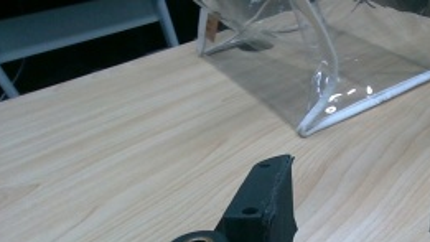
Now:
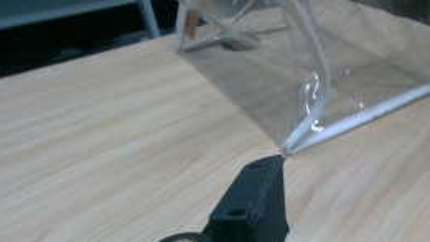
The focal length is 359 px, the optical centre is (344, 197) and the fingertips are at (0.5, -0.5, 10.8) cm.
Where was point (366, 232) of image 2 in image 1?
[375, 197]
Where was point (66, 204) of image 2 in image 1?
[111, 184]
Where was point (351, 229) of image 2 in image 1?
[362, 195]
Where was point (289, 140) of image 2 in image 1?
[303, 123]
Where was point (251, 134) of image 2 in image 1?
[269, 121]
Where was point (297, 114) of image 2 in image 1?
[310, 101]
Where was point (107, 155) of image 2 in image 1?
[144, 144]
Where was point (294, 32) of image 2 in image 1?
[306, 30]
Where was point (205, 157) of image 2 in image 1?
[228, 141]
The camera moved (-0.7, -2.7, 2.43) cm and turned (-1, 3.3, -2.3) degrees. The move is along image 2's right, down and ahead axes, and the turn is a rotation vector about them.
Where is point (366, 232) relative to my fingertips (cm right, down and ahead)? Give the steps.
In image 1: (375, 197)
Lens distortion: small
Without the rotation = (375, 197) rotated by (1, -3.3, 2.3) degrees = (354, 192)
Parallax in y = 192 − 232 = -40 px
Pixels from centre = 192 − 197 = -5 px
Depth = (focal length × move down − pixels from centre × move ahead) ÷ parallax = (359 × (-2.7) − (-5) × 2.43) ÷ (-40) = (-969.3 − (-12.15)) ÷ (-40) = -957.15 ÷ (-40) = 23.9 cm
Right of the camera = (x − centre x) × depth ÷ focal length = (366 − 344) × 23.9 ÷ 359 = 1.5 cm
Down from the camera = (y − centre y) × depth ÷ focal length = (232 − 197) × 23.9 ÷ 359 = 2.3 cm
From the fingertips = (right, down, depth) − fingertips = (1.5, 2.3, 23.9) − (0.5, -0.5, 10.8) = (1.0, 2.8, 13.1) cm
Between the fingers? no
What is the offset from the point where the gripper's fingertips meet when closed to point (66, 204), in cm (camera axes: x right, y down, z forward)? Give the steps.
In image 1: (111, 184)
Lens distortion: small
Without the rotation = (111, 184) rotated by (1, -3.3, 2.3) degrees = (81, 167)
Parallax in y = 167 − 204 = -37 px
Pixels from centre = 167 − 197 = -30 px
Depth = (focal length × move down − pixels from centre × move ahead) ÷ parallax = (359 × (-2.7) − (-30) × 2.43) ÷ (-37) = (-969.3 − (-72.9)) ÷ (-37) = -896.4 ÷ (-37) = 24.2 cm
Right of the camera ≈ -19.0 cm
Down from the camera ≈ 0.5 cm
From the fingertips = (right, down, depth) − fingertips = (-19.0, 0.5, 24.2) − (0.5, -0.5, 10.8) = (-19.5, 1.0, 13.4) cm
Between the fingers? no
